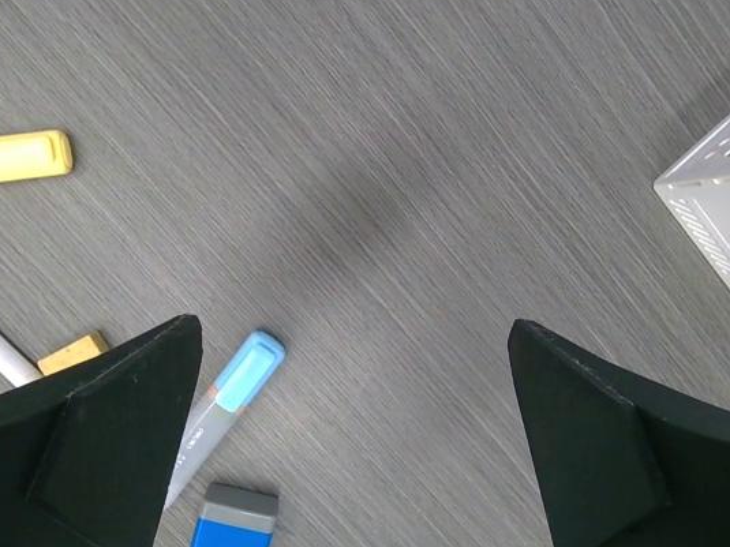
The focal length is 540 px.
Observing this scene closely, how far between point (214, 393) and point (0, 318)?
127mm

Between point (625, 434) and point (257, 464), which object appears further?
point (257, 464)

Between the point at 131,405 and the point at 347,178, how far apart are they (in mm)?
223

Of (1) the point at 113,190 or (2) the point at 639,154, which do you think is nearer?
(1) the point at 113,190

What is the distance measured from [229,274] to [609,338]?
238 mm

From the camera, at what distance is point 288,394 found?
1.042ft

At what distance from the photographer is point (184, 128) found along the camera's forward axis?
0.972ft

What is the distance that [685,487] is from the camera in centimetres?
6.8

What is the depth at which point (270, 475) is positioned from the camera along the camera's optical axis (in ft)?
1.053

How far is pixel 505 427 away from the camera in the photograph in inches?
13.22

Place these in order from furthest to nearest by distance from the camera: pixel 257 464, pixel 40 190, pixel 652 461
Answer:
pixel 257 464, pixel 40 190, pixel 652 461

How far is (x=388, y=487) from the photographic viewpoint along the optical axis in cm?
33.1

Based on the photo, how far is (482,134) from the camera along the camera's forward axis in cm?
31.6

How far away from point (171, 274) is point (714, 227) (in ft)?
1.039

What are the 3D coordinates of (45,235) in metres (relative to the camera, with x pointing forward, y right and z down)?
(0.293, -0.177, -0.021)

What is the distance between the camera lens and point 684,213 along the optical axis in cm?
32.4

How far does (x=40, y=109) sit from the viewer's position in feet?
0.939

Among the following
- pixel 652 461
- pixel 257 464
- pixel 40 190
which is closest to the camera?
pixel 652 461

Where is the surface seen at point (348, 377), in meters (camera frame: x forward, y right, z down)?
(0.321, -0.010, 0.062)

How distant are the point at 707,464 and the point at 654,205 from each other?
311 millimetres

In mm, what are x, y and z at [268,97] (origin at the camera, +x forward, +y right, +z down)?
(300, -55, -100)

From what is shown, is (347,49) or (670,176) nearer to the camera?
(347,49)

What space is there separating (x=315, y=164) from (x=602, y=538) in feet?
0.821
